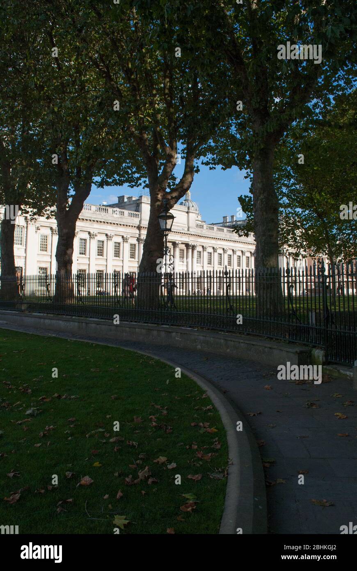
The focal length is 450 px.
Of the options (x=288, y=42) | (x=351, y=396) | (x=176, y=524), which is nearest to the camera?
(x=176, y=524)

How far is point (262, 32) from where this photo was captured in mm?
12859

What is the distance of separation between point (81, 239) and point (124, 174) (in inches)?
1943

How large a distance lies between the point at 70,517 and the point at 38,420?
2506 mm

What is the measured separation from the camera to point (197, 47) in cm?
1327

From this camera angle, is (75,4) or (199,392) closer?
(199,392)

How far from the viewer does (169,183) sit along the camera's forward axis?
80.7 ft

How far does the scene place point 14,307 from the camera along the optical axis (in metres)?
23.2

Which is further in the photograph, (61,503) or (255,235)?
(255,235)

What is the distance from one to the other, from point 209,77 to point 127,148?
8.00 m

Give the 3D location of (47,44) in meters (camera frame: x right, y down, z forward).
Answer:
(-5.19, -9.55, 18.02)

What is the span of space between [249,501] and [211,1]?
1277cm

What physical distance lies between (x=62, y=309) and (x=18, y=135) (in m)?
9.60

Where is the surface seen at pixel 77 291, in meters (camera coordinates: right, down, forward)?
(-4.27, 0.25, 19.22)

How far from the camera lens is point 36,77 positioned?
696 inches

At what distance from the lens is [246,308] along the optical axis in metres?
12.5

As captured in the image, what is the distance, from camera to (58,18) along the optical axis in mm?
15680

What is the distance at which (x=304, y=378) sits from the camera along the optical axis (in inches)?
347

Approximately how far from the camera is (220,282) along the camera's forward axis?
13.3 m

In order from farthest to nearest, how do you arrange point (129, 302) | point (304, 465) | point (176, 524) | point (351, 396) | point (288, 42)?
point (129, 302) > point (288, 42) > point (351, 396) > point (304, 465) > point (176, 524)

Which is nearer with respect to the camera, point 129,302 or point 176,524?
point 176,524

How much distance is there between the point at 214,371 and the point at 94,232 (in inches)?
2635

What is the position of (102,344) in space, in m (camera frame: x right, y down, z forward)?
(-2.29, 1.76, 13.62)
